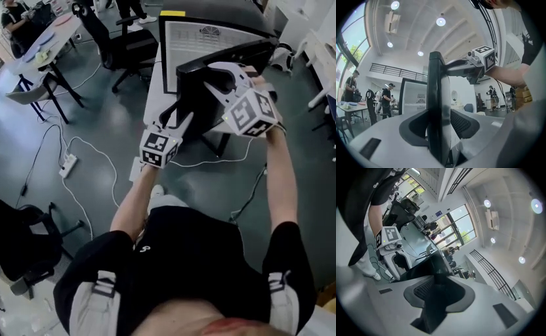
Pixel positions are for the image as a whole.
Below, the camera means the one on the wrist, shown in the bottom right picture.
Pixel (479, 227) or pixel (466, 240): which one is farther away from the camera?
pixel (466, 240)
which one is more distant pixel (484, 259) or pixel (407, 240)
pixel (484, 259)
From this vantage point, how far off is pixel (465, 266)?
6.25 m
What distance is pixel (459, 228) from the camera at?
4.30 m
Report the depth value at pixel (456, 225).
4.10 m
How far is pixel (456, 225) located from pixel (465, 266)?
5.39 m
